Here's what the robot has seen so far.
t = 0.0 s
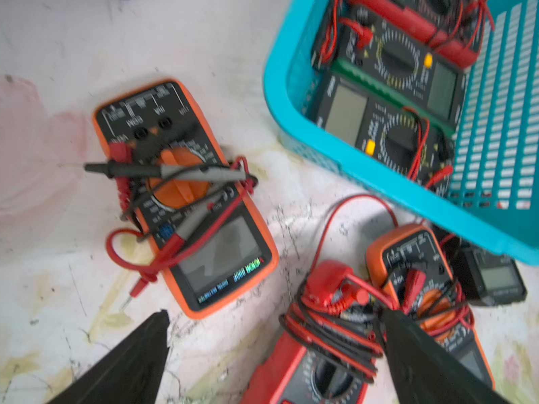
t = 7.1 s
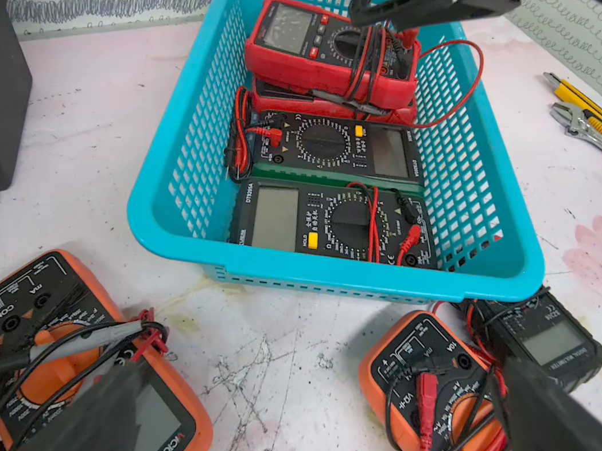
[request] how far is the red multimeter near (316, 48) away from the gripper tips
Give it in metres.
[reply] 0.327
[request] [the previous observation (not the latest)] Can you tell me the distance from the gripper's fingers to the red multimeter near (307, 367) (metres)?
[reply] 0.102
